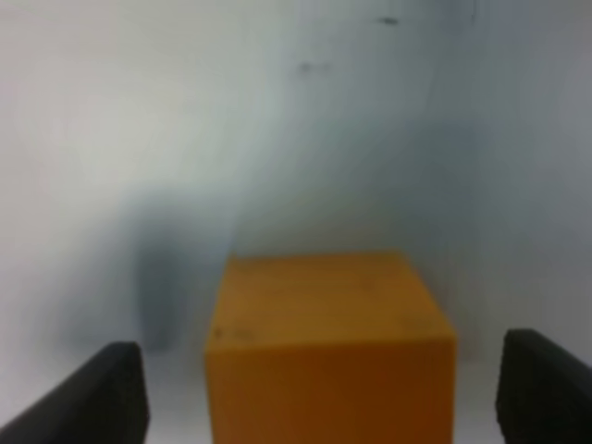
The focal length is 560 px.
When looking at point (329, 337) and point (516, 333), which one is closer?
point (329, 337)

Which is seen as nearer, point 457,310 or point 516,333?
point 516,333

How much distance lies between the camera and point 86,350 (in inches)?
5.26

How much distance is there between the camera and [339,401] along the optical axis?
0.090 meters

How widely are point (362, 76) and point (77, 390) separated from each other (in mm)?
81

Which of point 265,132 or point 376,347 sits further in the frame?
point 265,132

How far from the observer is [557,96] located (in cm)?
12.2

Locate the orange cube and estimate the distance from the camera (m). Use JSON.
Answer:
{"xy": [330, 334], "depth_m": 0.090}

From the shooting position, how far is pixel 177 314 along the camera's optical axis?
132 mm

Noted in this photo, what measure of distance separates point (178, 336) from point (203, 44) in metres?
0.066

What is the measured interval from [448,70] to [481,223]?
0.035 m

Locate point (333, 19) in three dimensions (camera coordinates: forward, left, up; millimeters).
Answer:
(116, -7, 42)

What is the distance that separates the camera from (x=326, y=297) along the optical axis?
106 millimetres

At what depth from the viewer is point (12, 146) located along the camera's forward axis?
0.120 metres

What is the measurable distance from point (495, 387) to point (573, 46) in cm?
8.1

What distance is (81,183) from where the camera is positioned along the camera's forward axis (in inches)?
4.85

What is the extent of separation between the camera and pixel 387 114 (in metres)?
0.122

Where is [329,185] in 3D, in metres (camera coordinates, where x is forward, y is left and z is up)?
(0.126, -0.007, 0.008)
